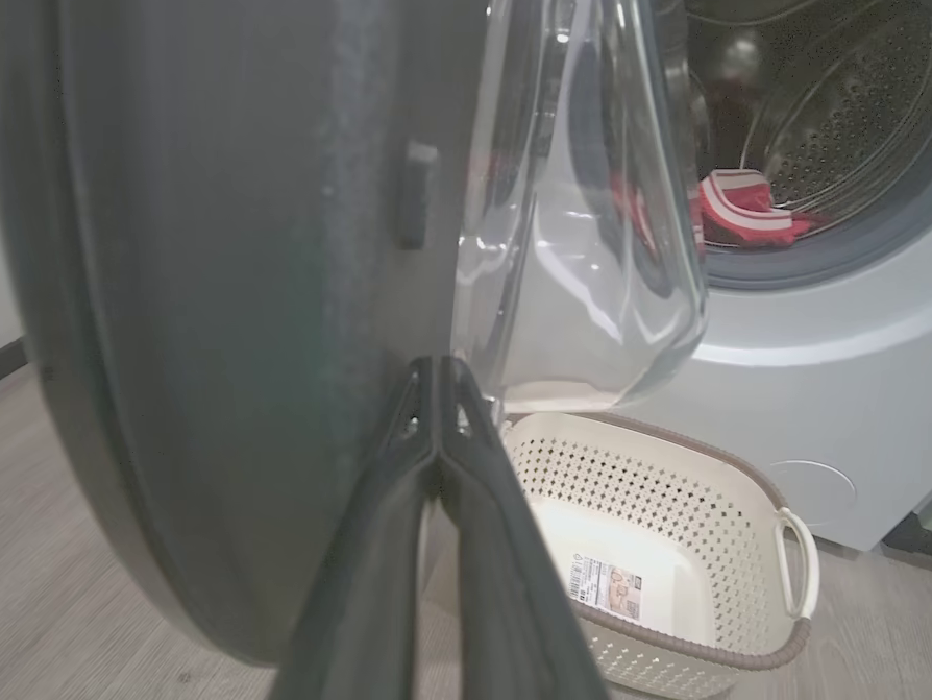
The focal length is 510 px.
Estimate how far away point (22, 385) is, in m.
0.813
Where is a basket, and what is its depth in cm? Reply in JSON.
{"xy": [664, 519], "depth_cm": 64.7}
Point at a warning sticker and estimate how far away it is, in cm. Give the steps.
Position in the image: (604, 586)
Edge pixels: (570, 574), (640, 598)
Span in pixels = √((640 - 570)² + (598 - 574)²) = 74 px
Real span ≈ 8.6 cm
Distance = focal length × real span / span in pixels = 510 × 8.6 / 74 = 59.3 cm
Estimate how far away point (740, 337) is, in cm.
56.0
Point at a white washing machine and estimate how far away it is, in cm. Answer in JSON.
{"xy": [896, 326], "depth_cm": 48.8}
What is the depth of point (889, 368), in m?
0.499
